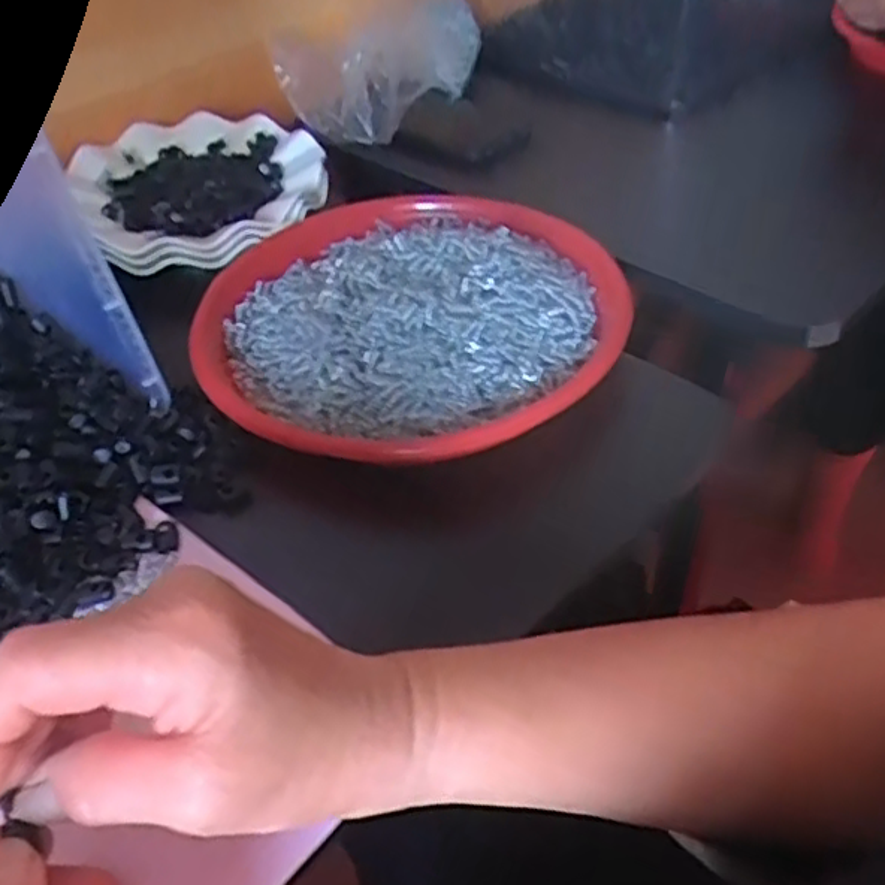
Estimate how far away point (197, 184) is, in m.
0.580
